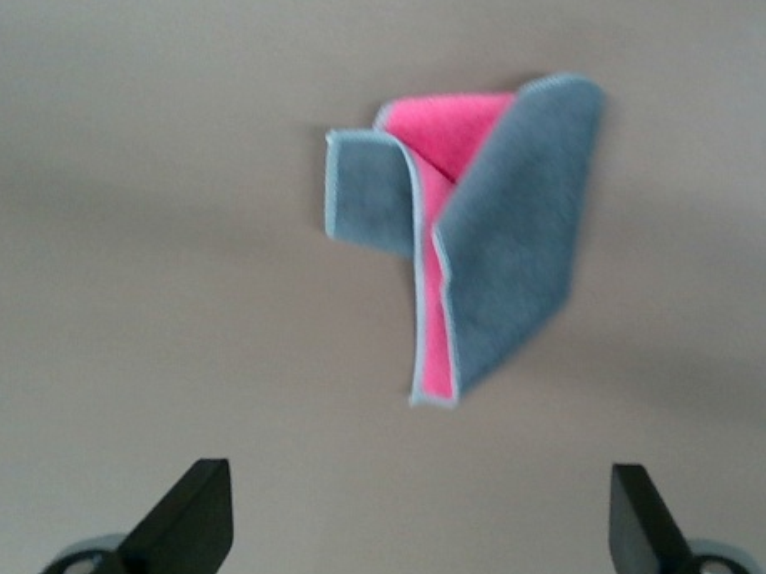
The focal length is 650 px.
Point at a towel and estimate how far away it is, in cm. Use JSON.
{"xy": [463, 184], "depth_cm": 37.4}
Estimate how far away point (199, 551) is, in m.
0.132
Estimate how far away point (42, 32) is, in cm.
37.6
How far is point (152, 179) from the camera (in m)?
0.401
